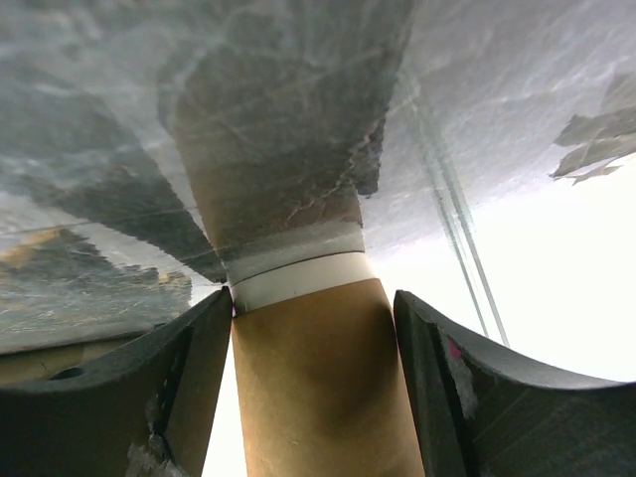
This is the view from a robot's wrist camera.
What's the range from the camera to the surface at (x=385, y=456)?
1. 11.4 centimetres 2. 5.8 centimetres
1

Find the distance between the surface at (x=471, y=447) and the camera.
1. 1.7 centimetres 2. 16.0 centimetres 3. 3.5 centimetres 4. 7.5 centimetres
4

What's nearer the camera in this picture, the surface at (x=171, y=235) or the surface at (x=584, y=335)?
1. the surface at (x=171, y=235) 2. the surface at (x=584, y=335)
1

